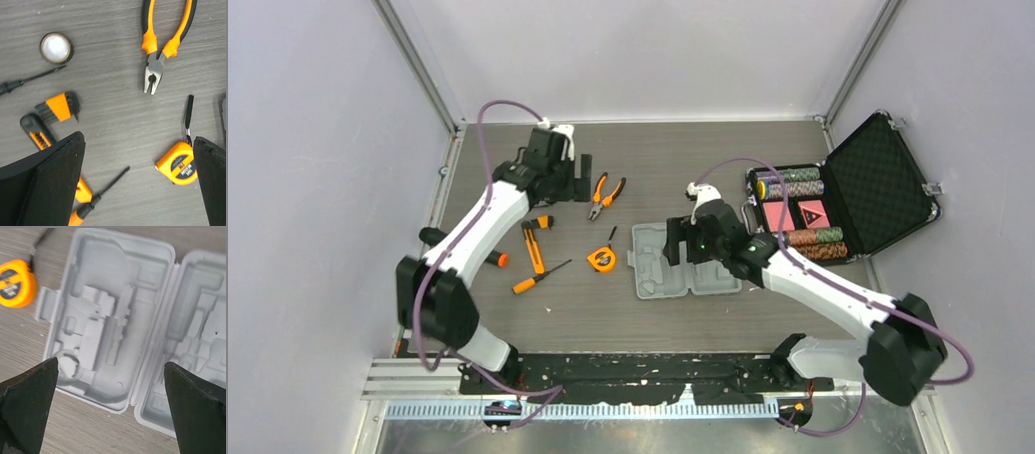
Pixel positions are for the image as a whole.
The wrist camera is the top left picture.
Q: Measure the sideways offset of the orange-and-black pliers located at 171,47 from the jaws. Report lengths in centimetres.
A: Right by 4.4 cm.
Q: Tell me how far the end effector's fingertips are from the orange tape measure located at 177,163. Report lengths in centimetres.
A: Around 17.6 cm.
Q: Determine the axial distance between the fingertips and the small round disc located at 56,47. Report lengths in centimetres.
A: Around 16.1 cm.
